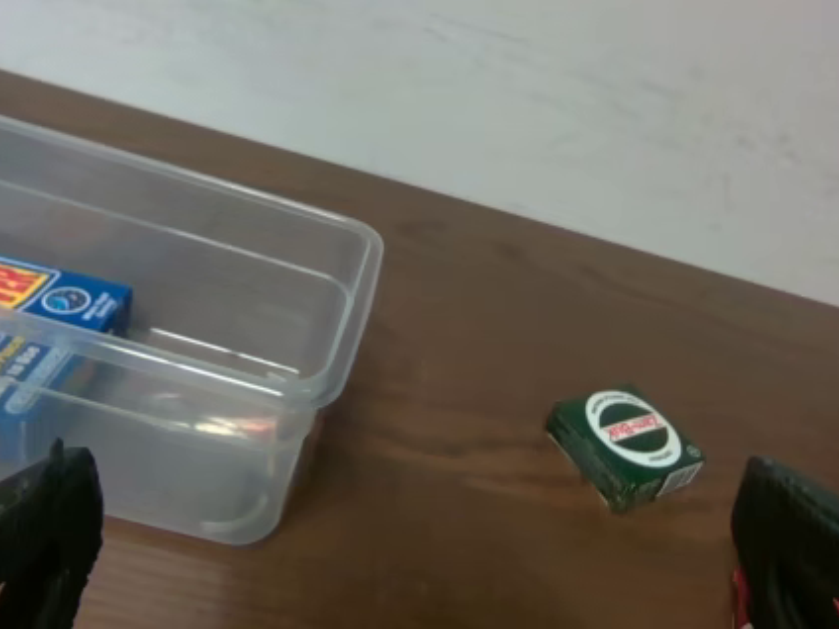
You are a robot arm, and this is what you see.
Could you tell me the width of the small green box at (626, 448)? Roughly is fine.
I'd estimate 6 centimeters.
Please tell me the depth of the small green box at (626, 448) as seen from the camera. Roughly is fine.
The small green box at (626, 448) sits about 34 centimeters away.
